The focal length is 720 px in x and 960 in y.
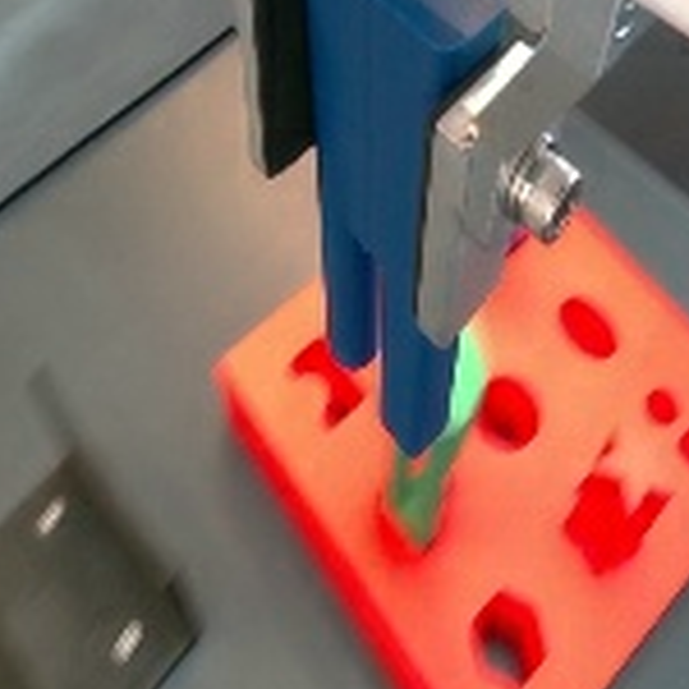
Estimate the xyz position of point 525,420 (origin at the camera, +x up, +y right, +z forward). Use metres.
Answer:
(-0.033, 0.105, 0.417)

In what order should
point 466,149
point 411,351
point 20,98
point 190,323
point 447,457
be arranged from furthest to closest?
1. point 20,98
2. point 190,323
3. point 447,457
4. point 411,351
5. point 466,149

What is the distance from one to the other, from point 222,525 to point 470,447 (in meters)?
0.149

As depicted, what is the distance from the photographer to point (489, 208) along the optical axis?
0.357 feet

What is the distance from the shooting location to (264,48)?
13.4 cm

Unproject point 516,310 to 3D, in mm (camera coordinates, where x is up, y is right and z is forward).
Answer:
(15, 103, 430)

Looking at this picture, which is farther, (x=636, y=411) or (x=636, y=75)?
(x=636, y=75)

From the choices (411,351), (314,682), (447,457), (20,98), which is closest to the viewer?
(411,351)

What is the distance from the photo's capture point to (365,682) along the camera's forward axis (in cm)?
38.7

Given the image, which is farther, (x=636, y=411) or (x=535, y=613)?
(x=636, y=411)

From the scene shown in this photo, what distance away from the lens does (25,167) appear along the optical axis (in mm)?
526

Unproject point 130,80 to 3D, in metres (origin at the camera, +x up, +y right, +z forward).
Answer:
(0.157, -0.169, 0.563)

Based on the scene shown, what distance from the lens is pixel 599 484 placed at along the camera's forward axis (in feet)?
1.109

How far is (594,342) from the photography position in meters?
0.443

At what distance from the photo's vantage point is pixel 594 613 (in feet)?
1.160

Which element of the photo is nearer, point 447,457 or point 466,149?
point 466,149

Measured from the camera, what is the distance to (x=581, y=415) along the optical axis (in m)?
0.400

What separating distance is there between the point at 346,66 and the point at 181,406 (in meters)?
0.350

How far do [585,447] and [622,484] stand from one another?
0.209 ft

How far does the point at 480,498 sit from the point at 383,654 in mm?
81

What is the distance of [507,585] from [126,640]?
0.205 metres

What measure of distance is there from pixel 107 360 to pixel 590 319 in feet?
1.009

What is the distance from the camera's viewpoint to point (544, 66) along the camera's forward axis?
0.319ft
